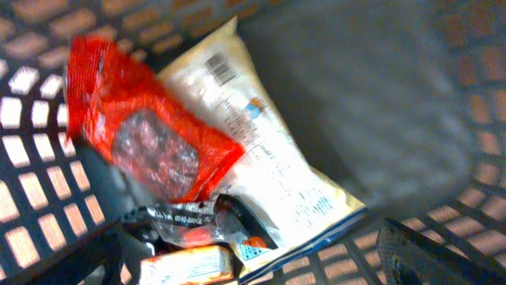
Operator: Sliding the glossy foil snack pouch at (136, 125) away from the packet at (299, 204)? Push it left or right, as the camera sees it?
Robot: Left.
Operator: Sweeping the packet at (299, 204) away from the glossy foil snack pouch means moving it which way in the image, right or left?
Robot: Right.
